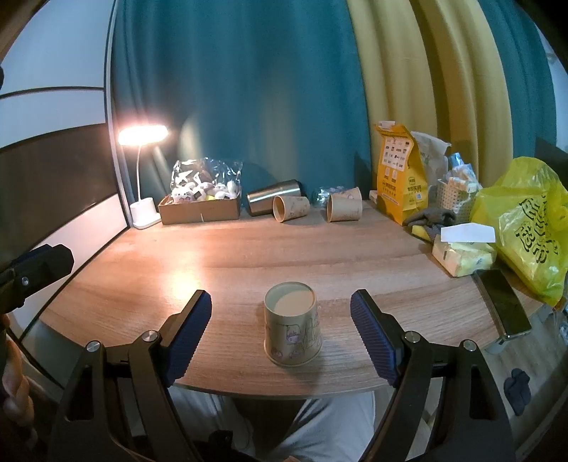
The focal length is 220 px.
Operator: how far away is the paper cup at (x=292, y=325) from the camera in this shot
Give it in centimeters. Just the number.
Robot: 19.6
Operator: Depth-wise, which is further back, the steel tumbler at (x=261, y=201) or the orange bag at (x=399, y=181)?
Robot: steel tumbler
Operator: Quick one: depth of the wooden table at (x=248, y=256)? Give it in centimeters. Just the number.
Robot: 44.3
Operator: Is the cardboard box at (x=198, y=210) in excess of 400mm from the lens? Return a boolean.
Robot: true
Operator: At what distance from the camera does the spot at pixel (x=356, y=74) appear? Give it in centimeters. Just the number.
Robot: 52.7
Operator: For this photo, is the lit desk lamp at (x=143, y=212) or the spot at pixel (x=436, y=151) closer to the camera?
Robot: spot at pixel (x=436, y=151)
